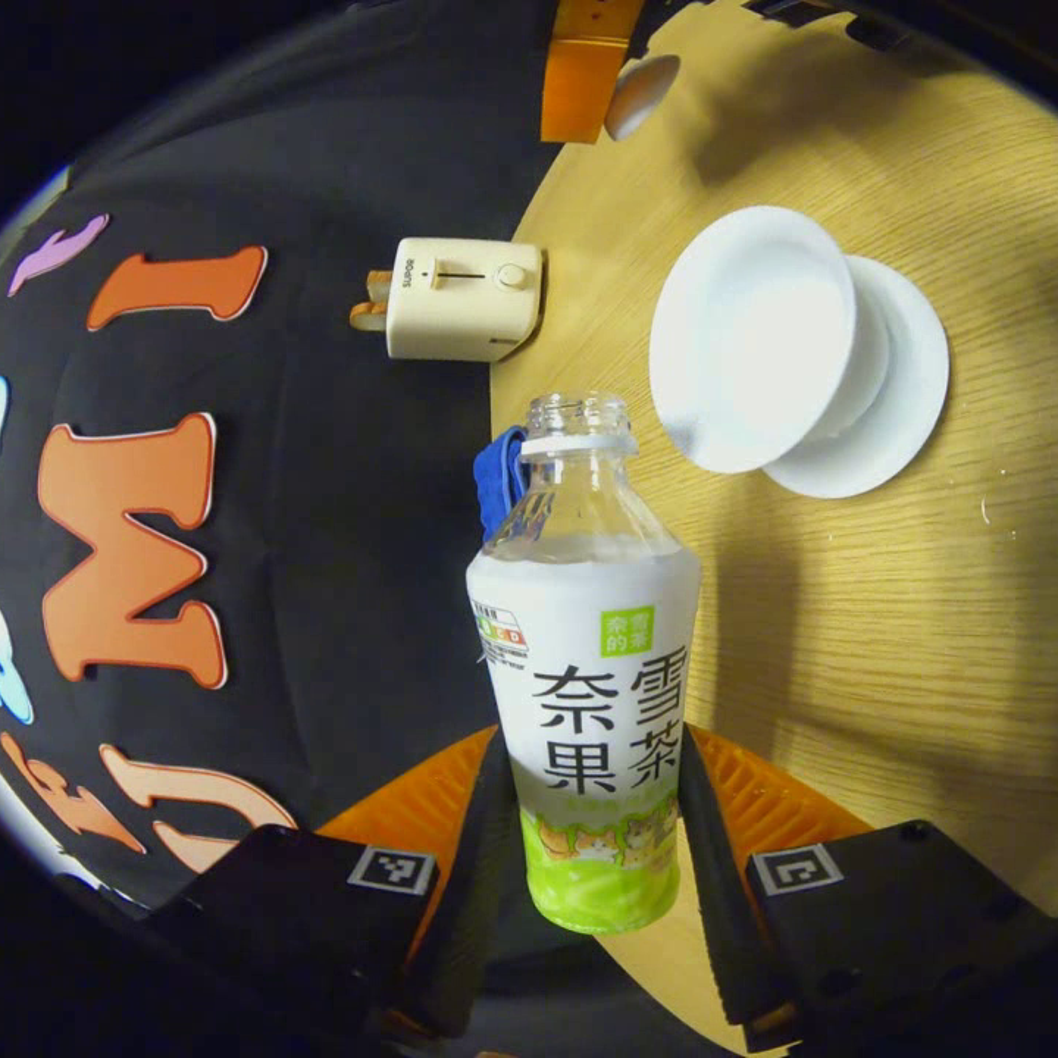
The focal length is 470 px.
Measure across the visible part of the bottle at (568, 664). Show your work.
True size ~ 4.9 cm
Endpoints: (488, 664), (688, 664)
Apparent size = 688 - 488 = 200 px
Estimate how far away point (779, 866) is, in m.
0.063
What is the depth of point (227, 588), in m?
0.418
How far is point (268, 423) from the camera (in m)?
0.466
